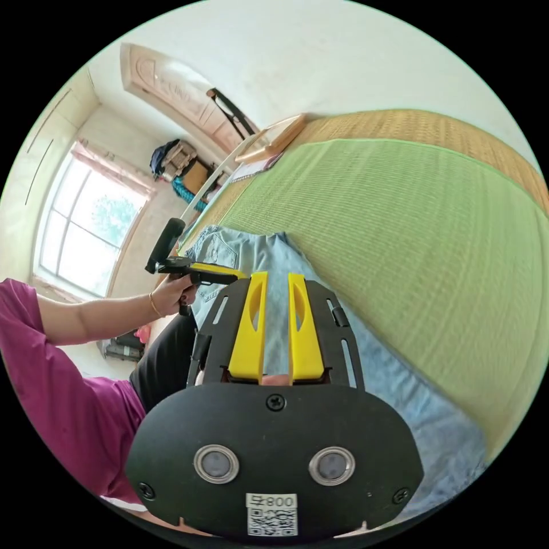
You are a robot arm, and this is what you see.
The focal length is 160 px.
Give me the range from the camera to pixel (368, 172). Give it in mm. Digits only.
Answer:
273
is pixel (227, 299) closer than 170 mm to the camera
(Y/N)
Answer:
Y
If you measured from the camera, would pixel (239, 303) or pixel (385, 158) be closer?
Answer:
pixel (239, 303)
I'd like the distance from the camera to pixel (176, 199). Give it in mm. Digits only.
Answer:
2296
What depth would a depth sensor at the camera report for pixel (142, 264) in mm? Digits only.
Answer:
2326
